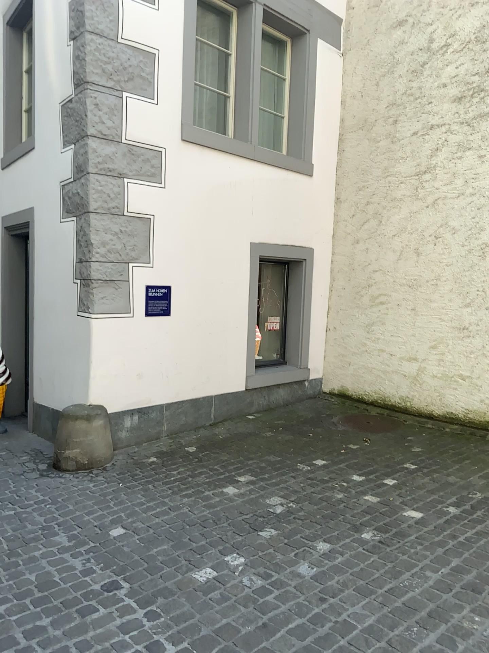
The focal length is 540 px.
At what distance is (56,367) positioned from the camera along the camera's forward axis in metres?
4.98

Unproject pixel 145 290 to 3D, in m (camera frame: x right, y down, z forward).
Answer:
(-0.89, -0.30, 4.82)

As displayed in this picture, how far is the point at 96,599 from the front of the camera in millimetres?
2500

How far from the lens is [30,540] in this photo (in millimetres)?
3109

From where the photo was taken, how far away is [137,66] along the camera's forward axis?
182 inches

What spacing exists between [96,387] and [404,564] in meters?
2.81

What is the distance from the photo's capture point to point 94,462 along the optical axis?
14.1 ft

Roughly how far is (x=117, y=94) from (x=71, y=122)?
0.45 m

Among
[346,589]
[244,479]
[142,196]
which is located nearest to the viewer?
[346,589]

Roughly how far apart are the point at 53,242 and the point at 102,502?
8.01 ft

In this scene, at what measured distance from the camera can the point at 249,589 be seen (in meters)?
2.54

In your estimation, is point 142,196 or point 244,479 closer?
point 244,479

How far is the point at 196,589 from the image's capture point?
2.56m

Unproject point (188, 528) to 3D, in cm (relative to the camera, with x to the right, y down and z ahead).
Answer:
(-33, 119, 319)

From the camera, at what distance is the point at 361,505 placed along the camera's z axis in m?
3.47

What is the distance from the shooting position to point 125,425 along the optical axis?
4996 mm

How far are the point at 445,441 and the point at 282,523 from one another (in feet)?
7.64

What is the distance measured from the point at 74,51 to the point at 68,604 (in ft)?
12.7

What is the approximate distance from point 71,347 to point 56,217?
1164 mm

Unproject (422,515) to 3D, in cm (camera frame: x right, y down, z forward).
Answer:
(108, 116, 331)

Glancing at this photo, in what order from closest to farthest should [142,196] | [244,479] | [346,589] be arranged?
[346,589], [244,479], [142,196]
